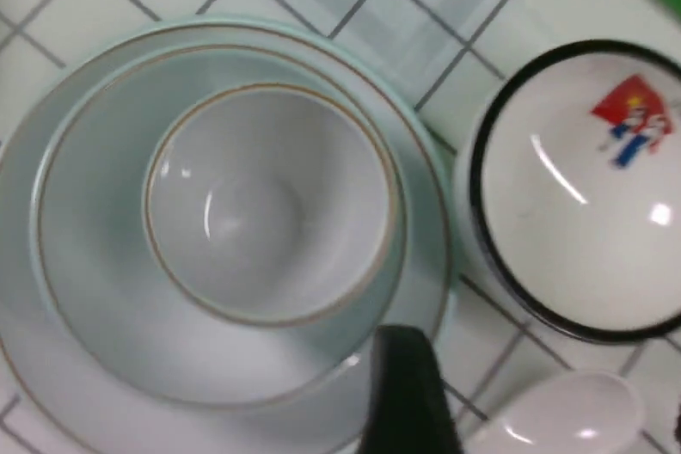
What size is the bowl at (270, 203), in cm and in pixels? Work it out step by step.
Real size: about 7.0 cm
Edge pixels: (148, 182), (392, 226)
Size in the image = sqrt((392 - 148)^2 + (226 - 182)^2) = 248 px
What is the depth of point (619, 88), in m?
0.304
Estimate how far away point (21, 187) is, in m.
0.286
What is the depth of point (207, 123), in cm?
22.7
